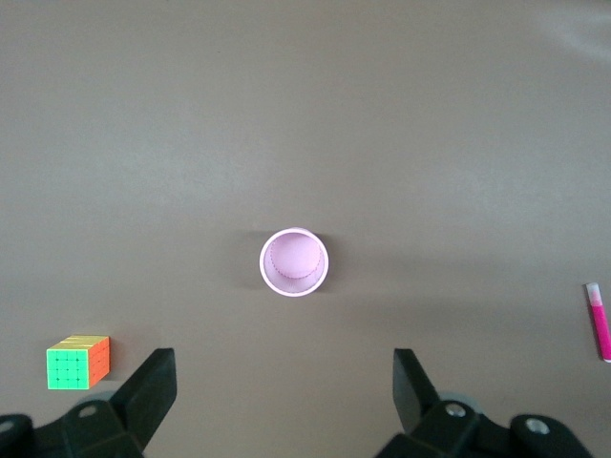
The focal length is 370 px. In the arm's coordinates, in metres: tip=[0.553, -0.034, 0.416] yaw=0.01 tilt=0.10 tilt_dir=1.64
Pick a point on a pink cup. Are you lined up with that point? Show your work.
Pink cup: pixel (293, 262)
Spot straight below the gripper: (303, 276)
Error right in the picture ~ -0.016 m
Error up in the picture ~ 0.020 m
Picture right, in the arm's axes = (cos(yaw), sin(yaw)) = (cos(0.01), sin(0.01)) = (1.000, 0.010)
Picture up, in the arm's axes = (-sin(yaw), cos(yaw)) = (-0.010, 1.000)
Move = error right * picture right + error up * picture up = -0.016 * (1.000, 0.010) + 0.020 * (-0.010, 1.000) = (-0.016, 0.020) m
New position = tip + move = (0.553, -0.034) + (-0.016, 0.020) = (0.537, -0.014) m
Distance to move = sqrt((-0.016)**2 + 0.020**2) = 0.026 m
Lined up (within 0.02 m)? 0.026 >= 0.02, so no
